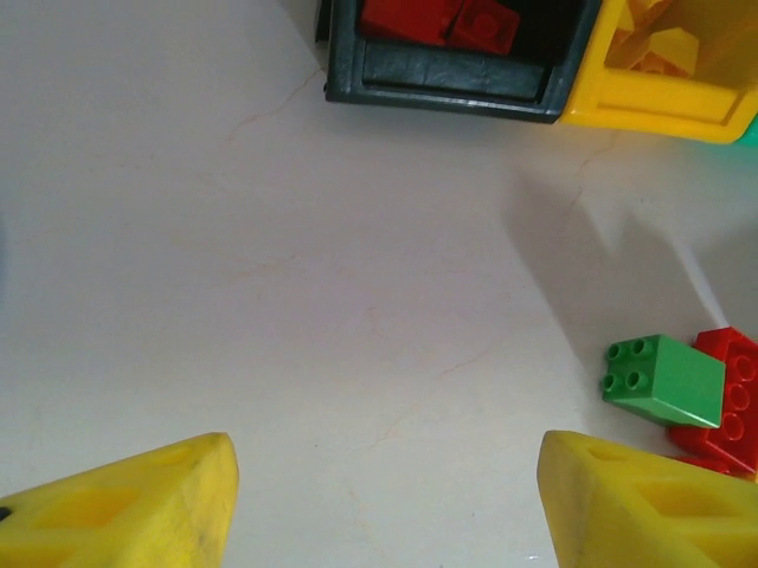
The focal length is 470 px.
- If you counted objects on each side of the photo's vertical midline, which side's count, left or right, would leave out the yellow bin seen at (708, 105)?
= left
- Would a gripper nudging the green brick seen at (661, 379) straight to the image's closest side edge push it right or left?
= right
